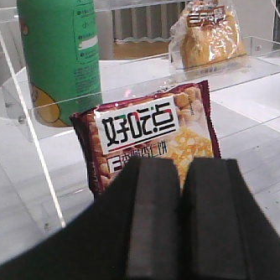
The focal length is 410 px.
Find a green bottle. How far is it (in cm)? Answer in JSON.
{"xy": [60, 20], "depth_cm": 34.8}
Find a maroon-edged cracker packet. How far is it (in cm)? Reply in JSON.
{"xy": [150, 133], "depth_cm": 37.1}
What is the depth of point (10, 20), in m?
0.421
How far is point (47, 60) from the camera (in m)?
0.359
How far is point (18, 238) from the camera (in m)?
0.390
